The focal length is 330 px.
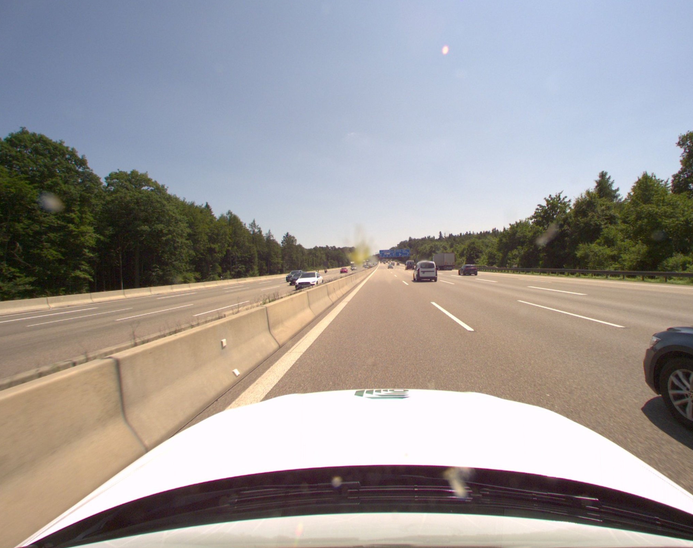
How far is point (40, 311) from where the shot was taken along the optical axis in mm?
24723

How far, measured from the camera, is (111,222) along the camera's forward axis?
65718mm

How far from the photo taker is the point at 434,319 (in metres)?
9.16

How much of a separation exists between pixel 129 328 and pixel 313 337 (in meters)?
8.53

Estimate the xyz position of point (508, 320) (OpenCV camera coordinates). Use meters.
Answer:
(4.36, 1.23, 8.54)

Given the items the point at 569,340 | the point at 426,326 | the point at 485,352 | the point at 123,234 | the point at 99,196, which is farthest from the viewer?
the point at 123,234

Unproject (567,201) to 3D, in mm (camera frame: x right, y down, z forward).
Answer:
(37558, -11963, 52301)

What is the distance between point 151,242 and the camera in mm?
60821

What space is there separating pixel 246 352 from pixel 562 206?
62088 mm

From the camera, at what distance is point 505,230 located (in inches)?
2542

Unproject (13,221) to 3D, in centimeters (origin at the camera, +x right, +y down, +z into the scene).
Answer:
(-4609, -739, 5111)

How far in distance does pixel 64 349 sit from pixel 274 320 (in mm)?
6388

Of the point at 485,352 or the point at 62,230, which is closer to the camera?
the point at 485,352

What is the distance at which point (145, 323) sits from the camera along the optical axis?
13785 mm

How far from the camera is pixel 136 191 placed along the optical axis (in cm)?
6249

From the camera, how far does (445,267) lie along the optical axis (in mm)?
72871

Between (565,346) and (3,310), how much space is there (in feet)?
102

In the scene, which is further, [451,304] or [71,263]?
[71,263]

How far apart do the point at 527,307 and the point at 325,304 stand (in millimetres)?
7069

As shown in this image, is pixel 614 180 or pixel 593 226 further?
pixel 614 180

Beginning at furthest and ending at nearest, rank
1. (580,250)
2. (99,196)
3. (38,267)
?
(99,196)
(38,267)
(580,250)

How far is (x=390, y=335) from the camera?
282 inches

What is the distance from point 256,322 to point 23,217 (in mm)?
64719
